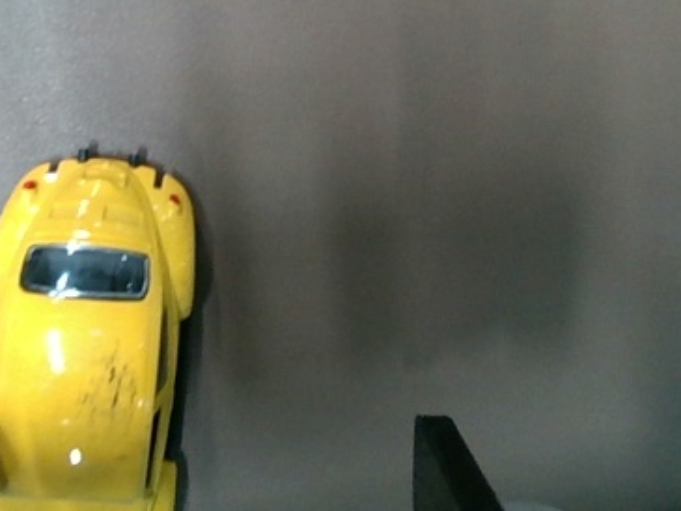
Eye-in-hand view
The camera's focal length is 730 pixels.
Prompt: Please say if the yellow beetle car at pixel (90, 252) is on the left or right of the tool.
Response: left

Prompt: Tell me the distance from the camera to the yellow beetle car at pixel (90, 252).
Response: ~15.1 cm

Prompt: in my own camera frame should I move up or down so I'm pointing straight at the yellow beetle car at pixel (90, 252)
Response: up

